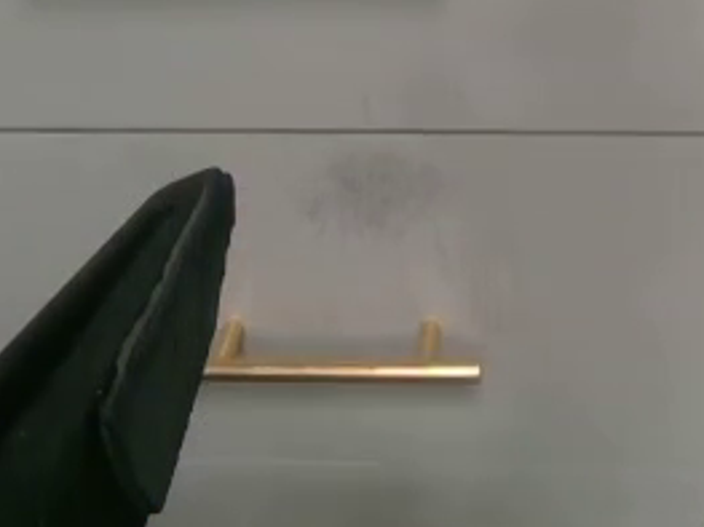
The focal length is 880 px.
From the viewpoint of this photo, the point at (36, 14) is 32.8 cm away.
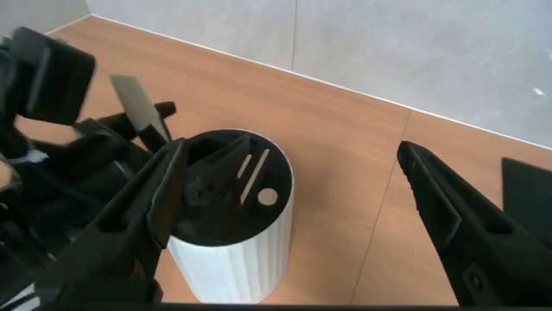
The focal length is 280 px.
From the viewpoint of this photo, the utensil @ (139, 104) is 25.1 cm away.
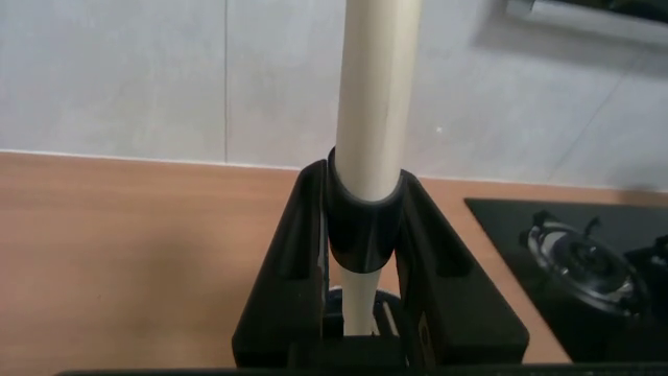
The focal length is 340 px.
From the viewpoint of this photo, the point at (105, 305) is 39.7 cm away.
